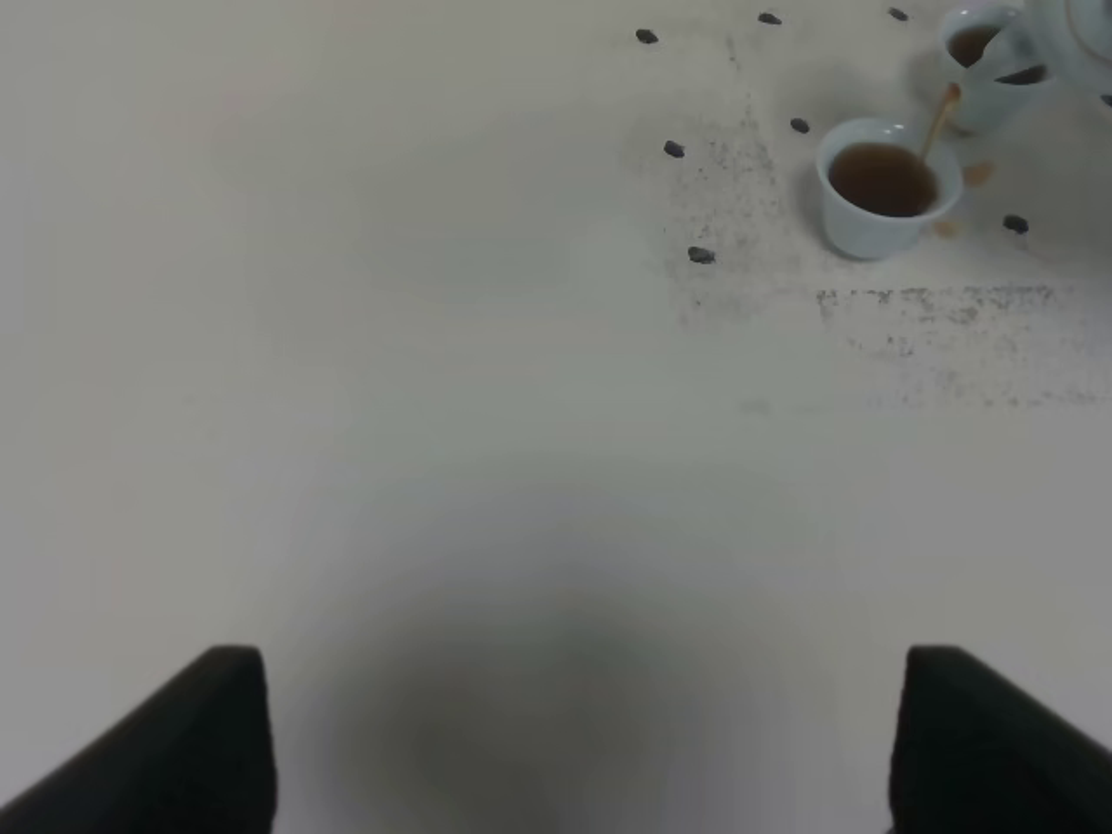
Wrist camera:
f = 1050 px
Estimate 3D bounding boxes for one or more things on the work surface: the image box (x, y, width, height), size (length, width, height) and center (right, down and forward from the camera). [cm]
- white cup: [817, 118, 146, 141], [5.5, 4.6, 3.8], [12.7, -8.6, 42.2] cm

